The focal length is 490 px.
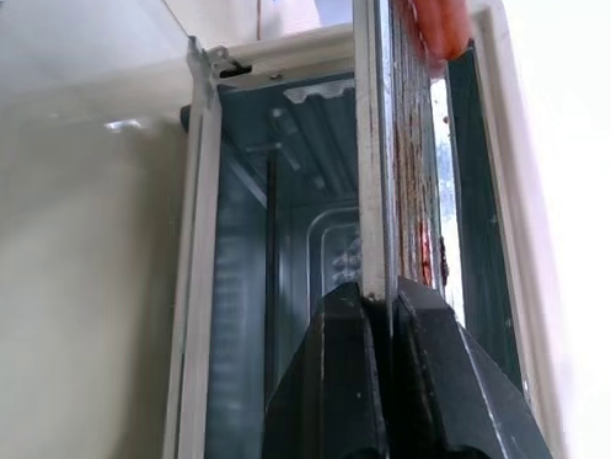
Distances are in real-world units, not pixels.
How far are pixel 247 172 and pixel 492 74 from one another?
0.575 feet

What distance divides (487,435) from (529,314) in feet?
0.51

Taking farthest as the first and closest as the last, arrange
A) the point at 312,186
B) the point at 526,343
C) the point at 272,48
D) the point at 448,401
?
the point at 312,186 → the point at 272,48 → the point at 526,343 → the point at 448,401

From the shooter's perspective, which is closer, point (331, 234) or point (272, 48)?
point (272, 48)

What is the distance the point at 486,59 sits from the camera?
23.3cm

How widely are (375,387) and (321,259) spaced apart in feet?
1.04

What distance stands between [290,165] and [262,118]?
2.23 inches

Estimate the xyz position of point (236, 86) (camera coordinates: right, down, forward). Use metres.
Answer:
(-0.038, -0.078, 0.272)

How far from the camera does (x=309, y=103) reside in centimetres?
28.8

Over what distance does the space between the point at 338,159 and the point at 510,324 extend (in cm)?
18.3

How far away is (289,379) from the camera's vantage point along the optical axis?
6.6cm

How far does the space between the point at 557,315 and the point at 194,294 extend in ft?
0.51

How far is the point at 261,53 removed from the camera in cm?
26.5

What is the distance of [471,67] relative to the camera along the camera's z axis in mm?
235

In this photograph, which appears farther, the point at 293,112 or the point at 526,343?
the point at 293,112

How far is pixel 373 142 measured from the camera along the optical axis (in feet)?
0.26

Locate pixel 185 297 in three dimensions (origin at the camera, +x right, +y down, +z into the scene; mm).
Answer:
(-54, 31, 219)

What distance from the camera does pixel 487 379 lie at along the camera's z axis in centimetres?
6.3

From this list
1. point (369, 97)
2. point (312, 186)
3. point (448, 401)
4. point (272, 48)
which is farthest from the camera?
point (312, 186)

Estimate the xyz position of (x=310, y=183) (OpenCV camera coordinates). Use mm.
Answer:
(4, -34, 372)

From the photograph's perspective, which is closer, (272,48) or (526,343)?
(526,343)

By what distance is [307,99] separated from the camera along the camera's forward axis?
285 mm

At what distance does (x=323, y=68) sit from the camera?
270mm
